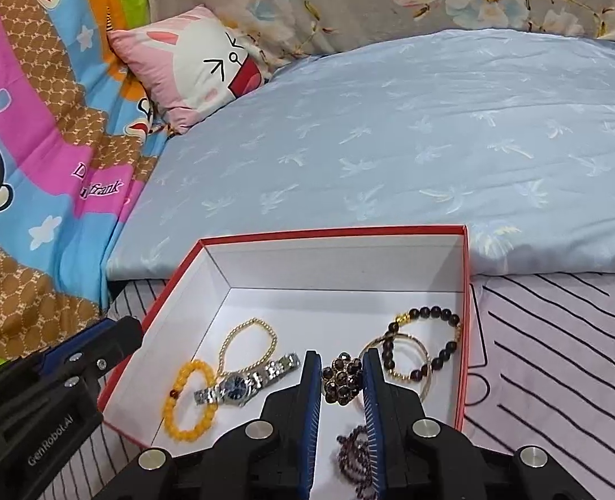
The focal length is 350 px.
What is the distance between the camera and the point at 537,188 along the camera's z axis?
0.27m

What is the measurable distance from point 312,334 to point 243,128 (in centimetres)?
47.9

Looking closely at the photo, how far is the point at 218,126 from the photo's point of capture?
70.3 cm

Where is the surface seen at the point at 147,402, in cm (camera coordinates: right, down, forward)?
(-13.0, 11.8, 24.0)

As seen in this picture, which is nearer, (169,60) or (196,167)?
(196,167)

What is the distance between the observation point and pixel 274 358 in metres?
0.27

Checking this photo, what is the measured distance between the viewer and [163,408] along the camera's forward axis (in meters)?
0.25

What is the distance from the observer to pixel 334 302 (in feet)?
0.95

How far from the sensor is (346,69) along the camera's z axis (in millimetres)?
768

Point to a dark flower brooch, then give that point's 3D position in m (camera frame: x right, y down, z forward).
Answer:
(342, 377), at (0.012, 0.047, 0.122)

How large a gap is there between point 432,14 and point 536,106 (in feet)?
1.81

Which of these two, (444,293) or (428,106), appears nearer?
(444,293)

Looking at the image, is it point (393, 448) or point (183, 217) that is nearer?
point (393, 448)

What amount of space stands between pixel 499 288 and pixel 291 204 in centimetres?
22.1

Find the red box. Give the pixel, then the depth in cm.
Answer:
(466, 326), 16.3 cm

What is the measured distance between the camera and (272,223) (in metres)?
0.35

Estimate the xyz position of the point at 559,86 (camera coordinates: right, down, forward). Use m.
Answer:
(0.421, -0.296, 0.440)

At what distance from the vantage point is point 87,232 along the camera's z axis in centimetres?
45.0

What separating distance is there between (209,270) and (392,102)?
395mm
